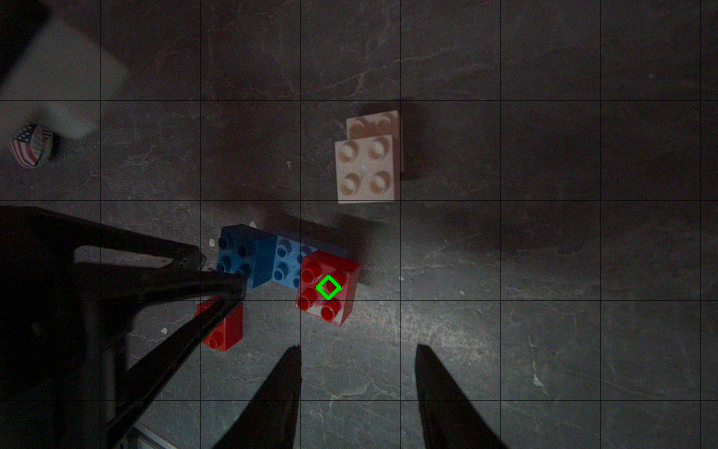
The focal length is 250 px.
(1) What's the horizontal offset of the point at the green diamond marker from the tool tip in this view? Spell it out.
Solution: Sixteen millimetres left.
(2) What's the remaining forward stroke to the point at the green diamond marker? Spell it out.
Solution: Forty-nine millimetres.
